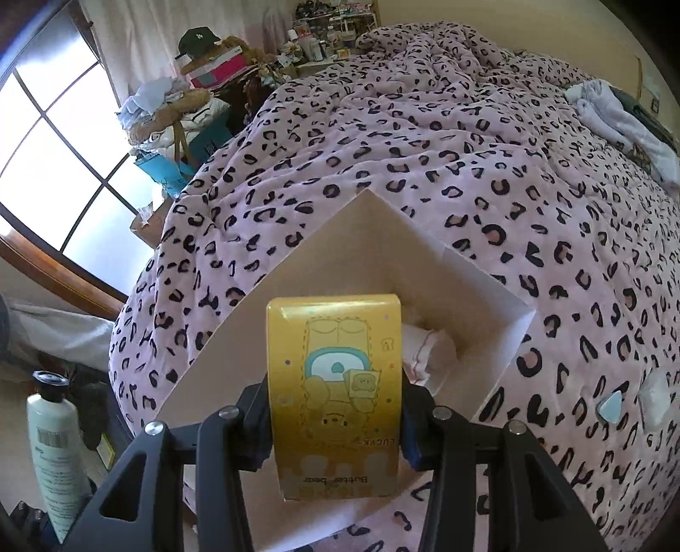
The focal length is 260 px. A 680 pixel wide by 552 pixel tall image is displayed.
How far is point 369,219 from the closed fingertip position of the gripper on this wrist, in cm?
7.7

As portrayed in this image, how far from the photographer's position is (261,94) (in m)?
1.00

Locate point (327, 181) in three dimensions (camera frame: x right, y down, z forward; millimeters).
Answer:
(-12, -188, 410)

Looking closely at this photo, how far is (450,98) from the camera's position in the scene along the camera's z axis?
49.5cm

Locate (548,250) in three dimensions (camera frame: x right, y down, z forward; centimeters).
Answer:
(30.2, -6.1, 27.4)

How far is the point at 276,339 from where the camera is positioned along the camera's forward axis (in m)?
0.08

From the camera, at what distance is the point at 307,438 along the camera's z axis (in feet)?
0.26

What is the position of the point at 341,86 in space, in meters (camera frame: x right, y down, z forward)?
(0.020, -0.614, 0.596)

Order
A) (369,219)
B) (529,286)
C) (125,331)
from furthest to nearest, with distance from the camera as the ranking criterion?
(125,331), (529,286), (369,219)

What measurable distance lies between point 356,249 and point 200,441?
0.12 metres

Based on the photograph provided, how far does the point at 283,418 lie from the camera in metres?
0.08

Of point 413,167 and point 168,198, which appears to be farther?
point 168,198

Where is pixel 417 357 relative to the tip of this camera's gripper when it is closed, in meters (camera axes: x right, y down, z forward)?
(0.059, 0.010, 0.050)

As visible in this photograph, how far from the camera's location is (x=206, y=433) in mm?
65

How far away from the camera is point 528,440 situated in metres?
0.06

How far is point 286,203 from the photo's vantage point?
416mm

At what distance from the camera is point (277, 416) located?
8.1cm

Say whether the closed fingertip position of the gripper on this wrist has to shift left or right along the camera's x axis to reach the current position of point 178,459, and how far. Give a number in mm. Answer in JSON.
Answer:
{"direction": "left", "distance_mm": 52}

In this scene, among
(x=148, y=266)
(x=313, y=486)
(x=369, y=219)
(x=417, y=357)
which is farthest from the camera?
(x=148, y=266)

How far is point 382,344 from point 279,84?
1519mm

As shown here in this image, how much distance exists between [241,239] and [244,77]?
1.08m

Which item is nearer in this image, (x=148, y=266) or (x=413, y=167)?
(x=413, y=167)

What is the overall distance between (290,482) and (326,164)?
0.47 metres

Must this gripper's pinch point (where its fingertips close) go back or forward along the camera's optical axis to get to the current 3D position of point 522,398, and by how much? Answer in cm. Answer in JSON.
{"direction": "forward", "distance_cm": 8.8}

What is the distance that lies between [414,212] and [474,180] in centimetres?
12.3

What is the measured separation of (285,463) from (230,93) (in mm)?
1332

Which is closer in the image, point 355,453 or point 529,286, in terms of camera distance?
point 355,453
